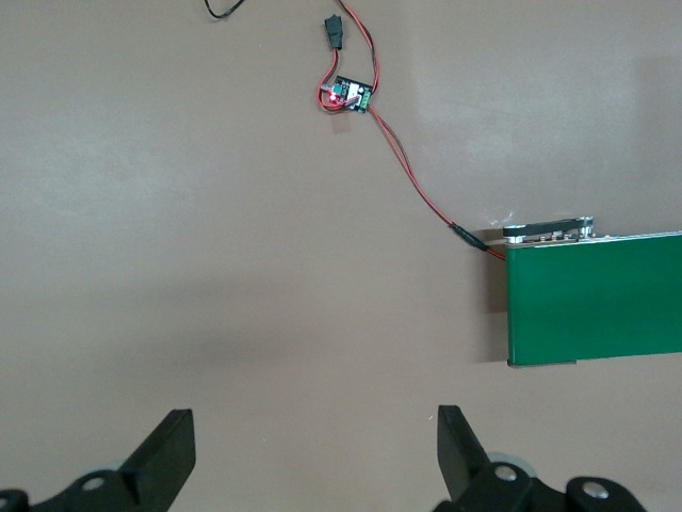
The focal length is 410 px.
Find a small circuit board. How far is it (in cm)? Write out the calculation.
Location: (352, 91)
Opposite edges: (331, 88), (369, 100)
Size in pixels = √((369 - 331)² + (100 - 88)²) = 40 px
Actual size ≈ 5.0 cm
Depth = focal length · actual size / size in pixels = 410 · 5.0 / 40 = 51.2 cm
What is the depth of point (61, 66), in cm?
53.6
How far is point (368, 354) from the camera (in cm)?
58.8
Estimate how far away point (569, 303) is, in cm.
50.0
